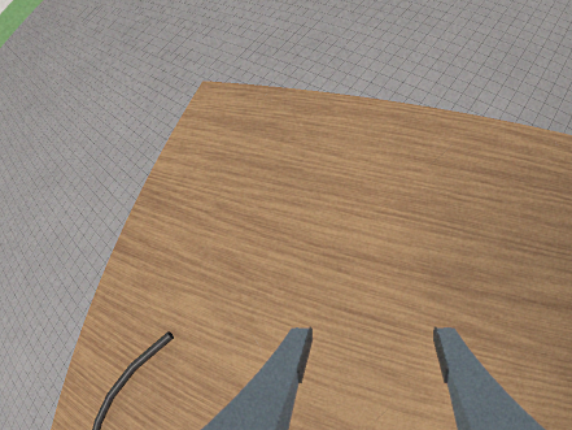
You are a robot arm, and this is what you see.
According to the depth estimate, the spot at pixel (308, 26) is 36 centimetres from the camera.
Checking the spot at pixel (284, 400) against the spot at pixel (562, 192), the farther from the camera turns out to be the spot at pixel (562, 192).
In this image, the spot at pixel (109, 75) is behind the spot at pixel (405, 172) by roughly 18 centimetres.
